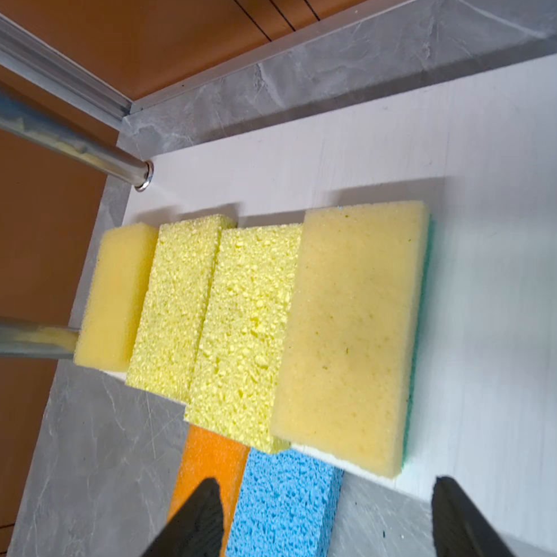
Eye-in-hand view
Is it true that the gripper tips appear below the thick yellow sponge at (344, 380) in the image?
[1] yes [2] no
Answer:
1
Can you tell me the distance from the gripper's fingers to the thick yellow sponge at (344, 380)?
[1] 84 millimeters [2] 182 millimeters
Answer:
1
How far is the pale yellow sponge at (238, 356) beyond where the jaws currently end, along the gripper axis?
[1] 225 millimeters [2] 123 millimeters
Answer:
2
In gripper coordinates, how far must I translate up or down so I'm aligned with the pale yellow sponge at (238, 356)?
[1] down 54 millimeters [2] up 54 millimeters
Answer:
1
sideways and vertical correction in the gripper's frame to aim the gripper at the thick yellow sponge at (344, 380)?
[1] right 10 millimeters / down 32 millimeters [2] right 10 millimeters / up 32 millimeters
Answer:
1
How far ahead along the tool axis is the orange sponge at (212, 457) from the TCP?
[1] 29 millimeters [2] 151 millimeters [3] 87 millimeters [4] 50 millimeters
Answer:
2
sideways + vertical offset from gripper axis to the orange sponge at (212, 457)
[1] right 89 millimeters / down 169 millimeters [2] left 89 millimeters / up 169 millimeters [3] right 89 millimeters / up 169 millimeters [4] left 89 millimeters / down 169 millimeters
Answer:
4
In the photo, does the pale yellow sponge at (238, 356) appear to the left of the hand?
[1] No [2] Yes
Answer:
2
